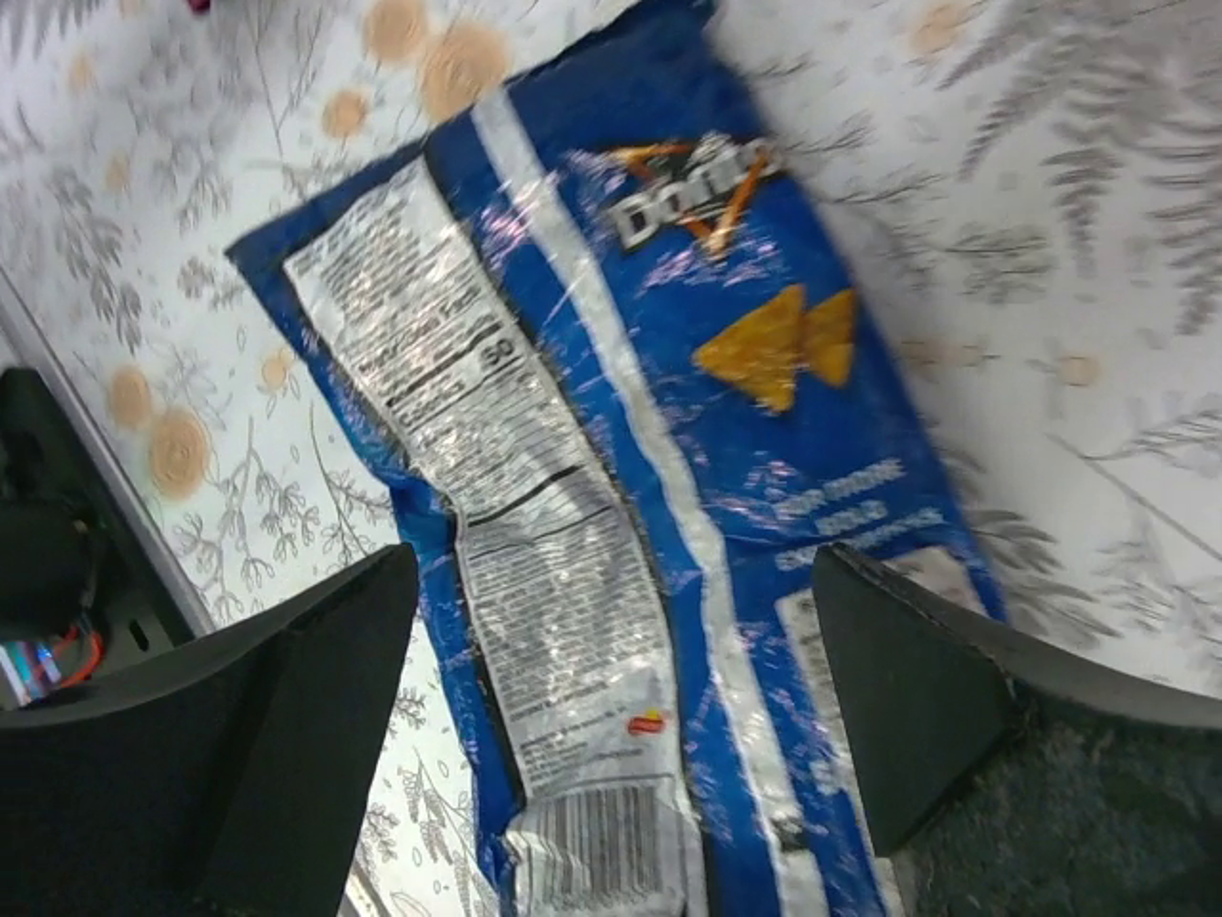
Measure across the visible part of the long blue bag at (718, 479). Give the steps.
True size ≈ 16.6 cm
Endpoints: (423, 612), (906, 396)
Size in pixels = √((906 - 423)² + (612 - 396)²) = 529 px
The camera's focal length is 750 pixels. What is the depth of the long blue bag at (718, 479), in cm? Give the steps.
Depth = focal length × true size / size in pixels = 750 × 16.6 / 529 = 23.5 cm
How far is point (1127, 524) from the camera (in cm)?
19.9
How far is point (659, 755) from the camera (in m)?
0.225
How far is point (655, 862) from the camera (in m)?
0.211
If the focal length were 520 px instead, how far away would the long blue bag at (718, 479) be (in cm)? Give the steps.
Depth = focal length × true size / size in pixels = 520 × 16.6 / 529 = 16.3 cm
